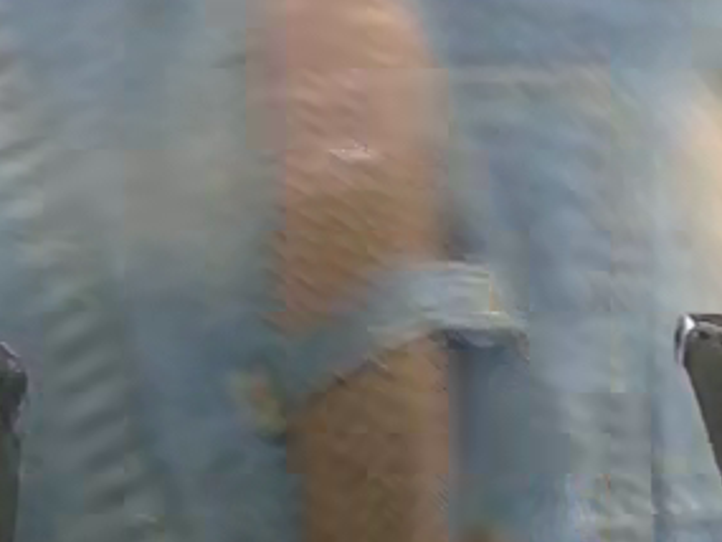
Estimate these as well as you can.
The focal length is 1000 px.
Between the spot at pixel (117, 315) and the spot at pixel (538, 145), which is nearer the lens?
the spot at pixel (117, 315)
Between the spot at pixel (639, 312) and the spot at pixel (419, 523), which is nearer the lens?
the spot at pixel (419, 523)
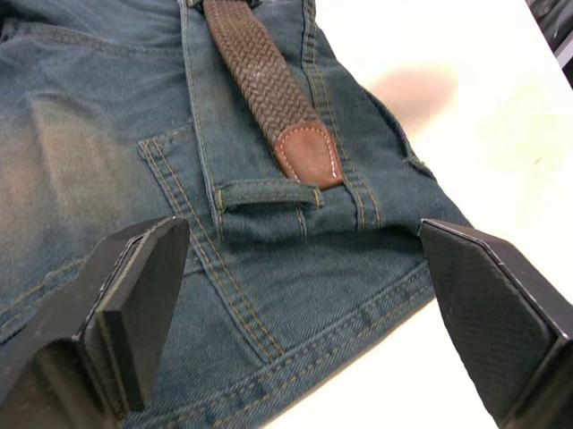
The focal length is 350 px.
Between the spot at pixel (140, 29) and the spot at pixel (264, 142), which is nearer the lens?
the spot at pixel (264, 142)
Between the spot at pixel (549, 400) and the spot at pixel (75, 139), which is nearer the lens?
the spot at pixel (549, 400)
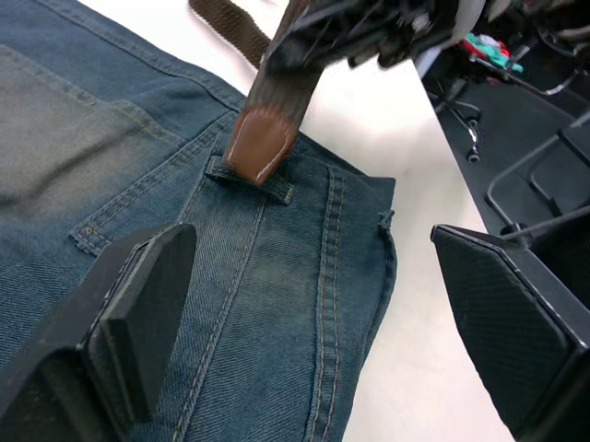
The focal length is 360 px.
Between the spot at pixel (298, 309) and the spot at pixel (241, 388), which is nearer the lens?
the spot at pixel (241, 388)
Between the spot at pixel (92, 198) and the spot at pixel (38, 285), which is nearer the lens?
the spot at pixel (38, 285)
